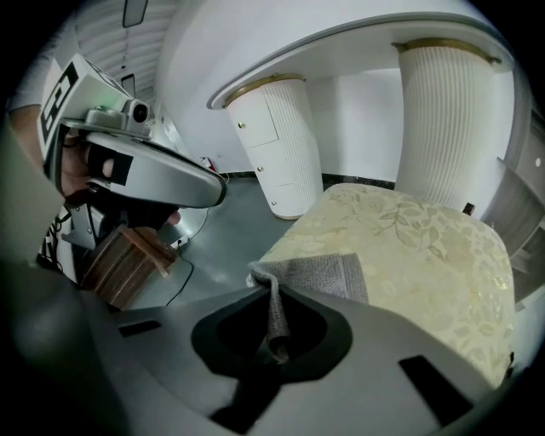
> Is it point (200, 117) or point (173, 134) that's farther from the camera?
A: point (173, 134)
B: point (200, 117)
A
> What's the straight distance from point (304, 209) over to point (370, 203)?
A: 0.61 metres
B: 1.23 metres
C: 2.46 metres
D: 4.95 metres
A
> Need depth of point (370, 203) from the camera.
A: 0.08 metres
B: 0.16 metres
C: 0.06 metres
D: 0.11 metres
B
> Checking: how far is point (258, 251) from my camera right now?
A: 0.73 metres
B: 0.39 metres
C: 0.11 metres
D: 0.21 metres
A
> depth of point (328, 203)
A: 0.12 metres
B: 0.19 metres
B
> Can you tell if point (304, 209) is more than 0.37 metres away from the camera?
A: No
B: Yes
B
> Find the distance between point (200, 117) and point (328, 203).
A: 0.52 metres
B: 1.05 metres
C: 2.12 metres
C
